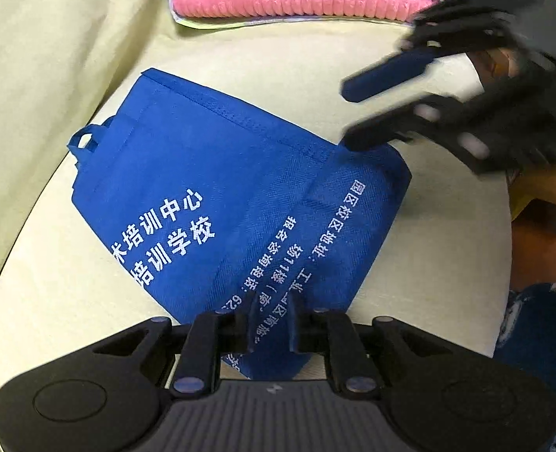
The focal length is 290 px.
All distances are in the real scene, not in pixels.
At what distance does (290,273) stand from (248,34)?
0.464 m

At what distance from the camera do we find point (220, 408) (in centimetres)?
5.2

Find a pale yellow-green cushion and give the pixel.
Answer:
[42,94]

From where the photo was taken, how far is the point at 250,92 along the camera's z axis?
0.335m

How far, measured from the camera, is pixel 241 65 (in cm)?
38.2

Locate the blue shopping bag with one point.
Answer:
[236,196]

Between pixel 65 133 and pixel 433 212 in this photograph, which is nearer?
pixel 433 212

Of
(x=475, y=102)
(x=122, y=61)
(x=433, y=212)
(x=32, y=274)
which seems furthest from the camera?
(x=122, y=61)

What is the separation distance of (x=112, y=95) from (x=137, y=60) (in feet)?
0.376

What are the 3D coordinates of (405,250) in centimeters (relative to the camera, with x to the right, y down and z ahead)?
(9.3, 1.7, 19.9)

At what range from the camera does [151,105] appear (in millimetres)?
250

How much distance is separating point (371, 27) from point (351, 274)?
42.2 centimetres

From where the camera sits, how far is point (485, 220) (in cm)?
19.6

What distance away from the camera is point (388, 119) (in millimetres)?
146

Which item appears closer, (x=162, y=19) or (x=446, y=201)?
(x=446, y=201)

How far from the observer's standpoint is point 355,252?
0.181m

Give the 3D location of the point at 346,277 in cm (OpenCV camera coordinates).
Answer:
(4.3, 3.2, 17.9)

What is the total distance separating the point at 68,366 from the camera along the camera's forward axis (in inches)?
2.17

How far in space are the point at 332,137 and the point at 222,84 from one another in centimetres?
19.6
